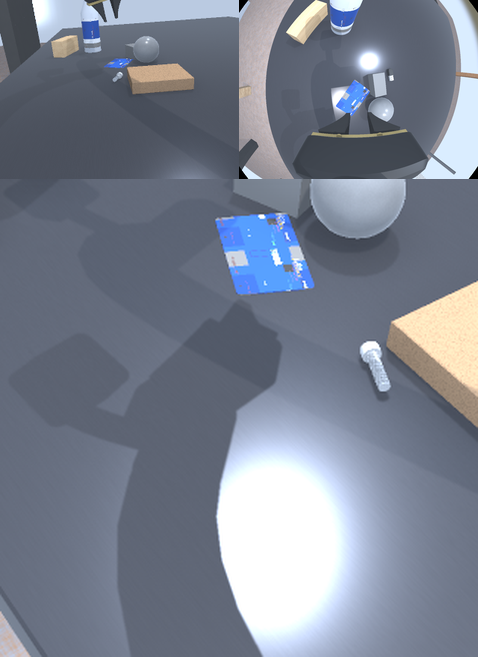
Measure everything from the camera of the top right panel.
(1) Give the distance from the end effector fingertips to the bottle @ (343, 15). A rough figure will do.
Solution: 17 cm
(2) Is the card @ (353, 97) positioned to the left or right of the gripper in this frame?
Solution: left
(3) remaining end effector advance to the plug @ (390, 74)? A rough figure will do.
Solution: 13 cm
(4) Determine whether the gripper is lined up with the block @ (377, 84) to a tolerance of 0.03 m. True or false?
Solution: false
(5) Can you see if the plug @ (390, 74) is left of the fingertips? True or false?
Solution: false
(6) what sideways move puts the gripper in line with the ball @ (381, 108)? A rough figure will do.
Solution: 5 cm to the right
